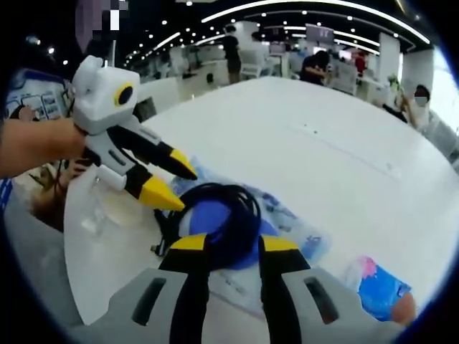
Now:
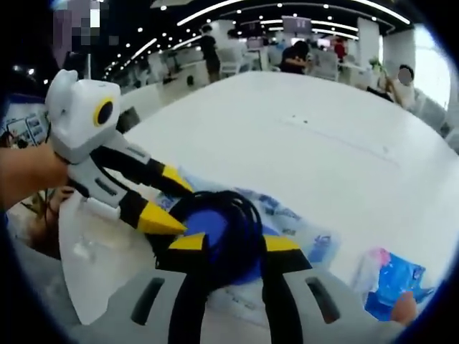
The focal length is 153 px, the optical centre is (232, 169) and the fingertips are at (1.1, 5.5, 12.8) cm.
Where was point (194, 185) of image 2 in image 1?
[205, 177]
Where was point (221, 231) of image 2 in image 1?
[224, 219]
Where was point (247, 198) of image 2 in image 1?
[252, 194]
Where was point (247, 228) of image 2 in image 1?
[247, 219]
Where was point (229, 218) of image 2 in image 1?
[232, 208]
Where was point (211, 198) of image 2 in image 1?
[220, 191]
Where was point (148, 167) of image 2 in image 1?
[158, 148]
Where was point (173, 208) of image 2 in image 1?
[183, 195]
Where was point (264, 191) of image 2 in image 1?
[268, 190]
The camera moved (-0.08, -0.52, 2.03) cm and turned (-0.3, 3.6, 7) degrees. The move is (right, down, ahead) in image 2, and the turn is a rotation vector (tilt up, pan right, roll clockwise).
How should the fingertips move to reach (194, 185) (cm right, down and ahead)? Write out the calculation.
Same point in image 1: (205, 177)
Lens distortion: small
Corrected for the turn = (205, 177) rotated by (0.3, -3.6, -7) degrees = (196, 180)
Parallax in y = 180 − 185 = -5 px, too small to triangulate
Depth by eye ≈ 19.4 cm
Right of the camera ≈ -5.0 cm
Down from the camera ≈ 2.2 cm
Offset = (right, down, depth) − fingertips = (-5.0, 2.2, 19.4) − (1.1, 5.5, 12.8) = (-6.1, -3.3, 6.6) cm
Between the fingers? no
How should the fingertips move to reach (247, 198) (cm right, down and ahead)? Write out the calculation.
Same point in image 1: (252, 194)
Lens distortion: small
Corrected for the turn = (252, 194) rotated by (0.3, -3.6, -7) degrees = (245, 191)
Parallax in y = 191 − 198 = -7 px, too small to triangulate
Depth by eye ≈ 17.6 cm
Right of the camera = (x − centre x) × depth ÷ focal length = (247 − 232) × 17.6 ÷ 153 = 1.7 cm
Down from the camera = (y − centre y) × depth ÷ focal length = (198 − 169) × 17.6 ÷ 153 = 3.3 cm
Offset = (right, down, depth) − fingertips = (1.7, 3.3, 17.6) − (1.1, 5.5, 12.8) = (0.6, -2.2, 4.8) cm
Between the fingers? no
